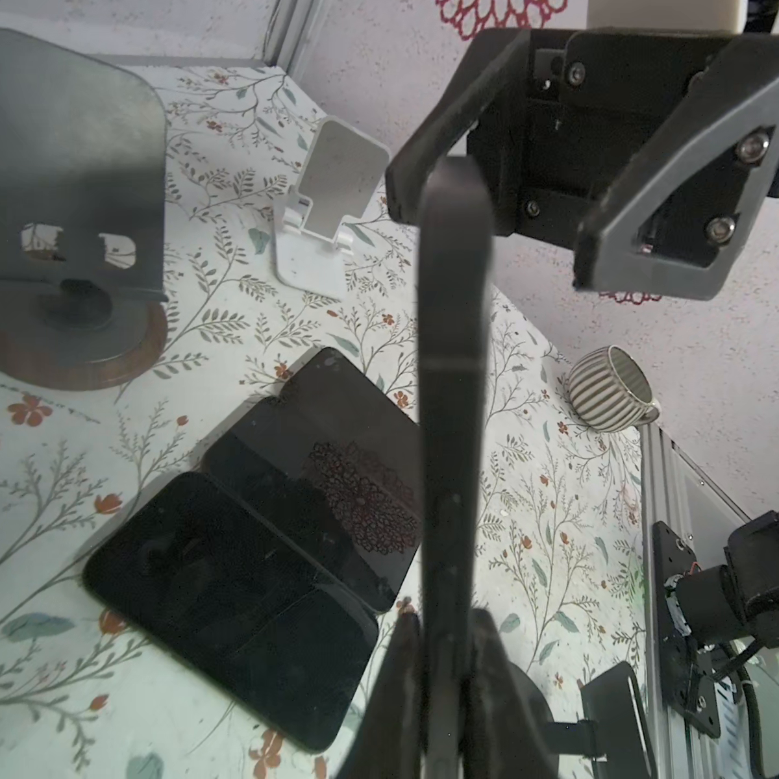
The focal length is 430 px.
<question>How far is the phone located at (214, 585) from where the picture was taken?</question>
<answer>22.9 centimeters</answer>
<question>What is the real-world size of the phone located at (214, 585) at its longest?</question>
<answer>14.8 centimeters</answer>
